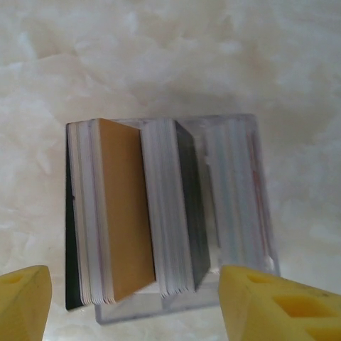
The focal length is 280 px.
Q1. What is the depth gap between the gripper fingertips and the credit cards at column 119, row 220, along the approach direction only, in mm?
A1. 41 mm forward.

